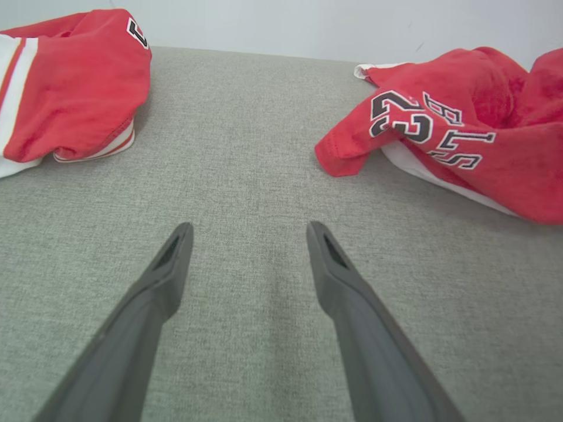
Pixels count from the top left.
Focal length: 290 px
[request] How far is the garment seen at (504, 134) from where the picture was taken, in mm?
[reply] 156mm
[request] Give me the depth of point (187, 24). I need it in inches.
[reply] 19.7in
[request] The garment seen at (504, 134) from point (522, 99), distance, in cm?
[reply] 8.6cm
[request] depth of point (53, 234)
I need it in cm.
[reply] 13.6cm
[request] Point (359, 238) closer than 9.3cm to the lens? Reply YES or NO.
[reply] NO
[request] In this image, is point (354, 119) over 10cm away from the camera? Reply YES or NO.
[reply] YES
